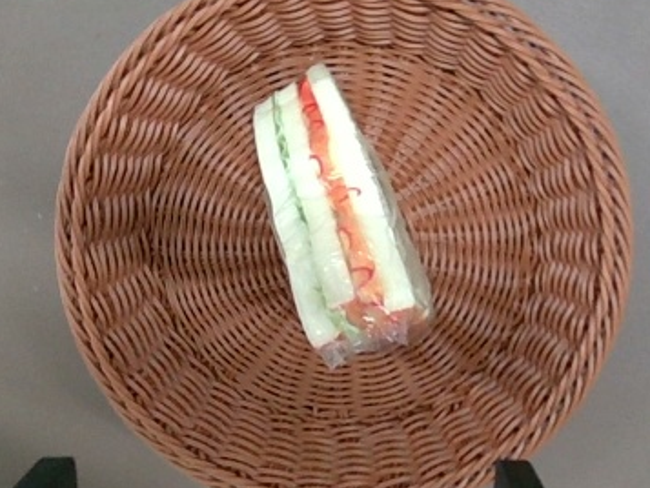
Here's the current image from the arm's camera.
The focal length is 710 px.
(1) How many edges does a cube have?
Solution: 12 edges
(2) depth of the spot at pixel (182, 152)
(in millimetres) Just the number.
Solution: 395
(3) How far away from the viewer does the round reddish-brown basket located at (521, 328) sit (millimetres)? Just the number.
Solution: 398
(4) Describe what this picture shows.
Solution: A layered sandwich in clear wrapping lies in a round woven basket, seen from above, with dark gripper tips at the bottom edge.
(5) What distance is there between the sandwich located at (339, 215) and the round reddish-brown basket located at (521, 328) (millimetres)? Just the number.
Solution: 154
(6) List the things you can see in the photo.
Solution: A wrapped sandwich, a round wicker basket and two dark gripper tips.
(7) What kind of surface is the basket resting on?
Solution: A plain grey surface
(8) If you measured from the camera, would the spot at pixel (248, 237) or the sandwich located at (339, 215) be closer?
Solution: sandwich located at (339, 215)
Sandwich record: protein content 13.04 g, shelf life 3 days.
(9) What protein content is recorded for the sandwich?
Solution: 13.04 g
